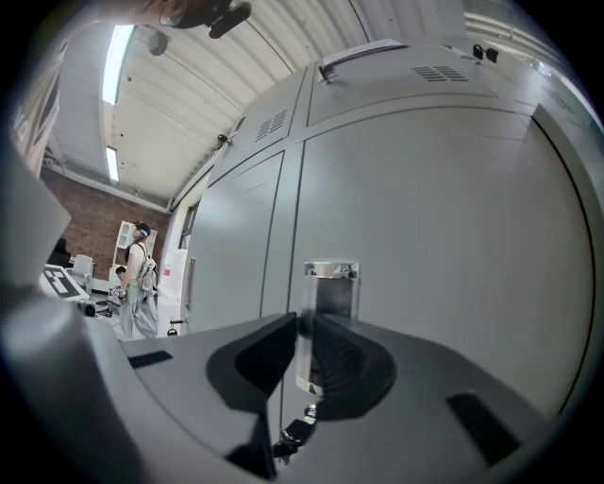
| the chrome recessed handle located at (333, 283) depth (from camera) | 10.7 centimeters |
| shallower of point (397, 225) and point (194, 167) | Point (397, 225) |
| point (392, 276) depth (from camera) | 7.8 centimeters |
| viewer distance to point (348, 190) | 10.7 centimeters |
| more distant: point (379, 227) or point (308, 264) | Point (308, 264) |
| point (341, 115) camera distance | 13.3 centimeters |
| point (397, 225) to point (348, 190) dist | 4.7 centimeters |
